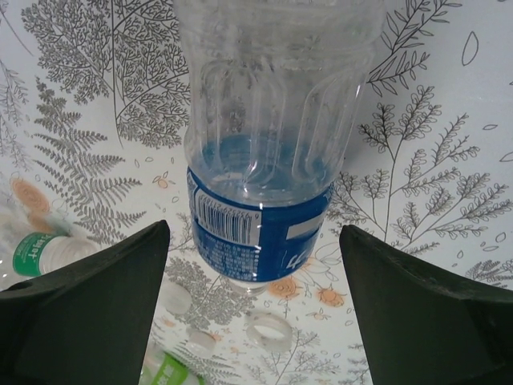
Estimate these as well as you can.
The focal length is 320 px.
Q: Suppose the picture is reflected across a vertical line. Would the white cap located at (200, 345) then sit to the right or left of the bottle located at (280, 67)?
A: right
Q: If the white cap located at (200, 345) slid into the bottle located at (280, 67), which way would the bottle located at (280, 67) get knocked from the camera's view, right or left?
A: right
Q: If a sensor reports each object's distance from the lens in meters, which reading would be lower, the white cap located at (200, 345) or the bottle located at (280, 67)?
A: the bottle
